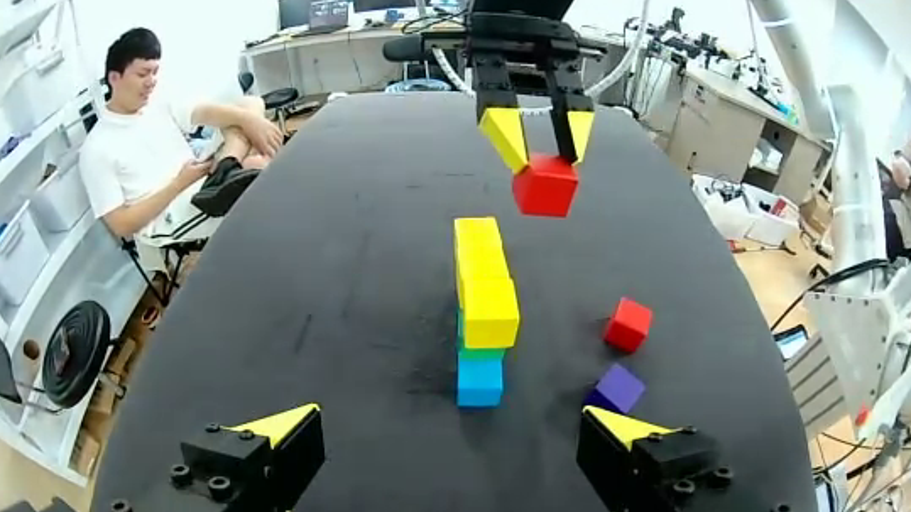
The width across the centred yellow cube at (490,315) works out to 1.2 inches.
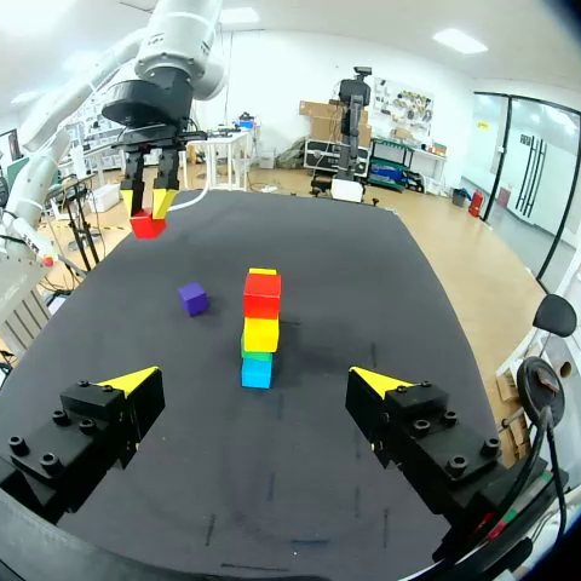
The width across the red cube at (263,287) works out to 1.2 inches.
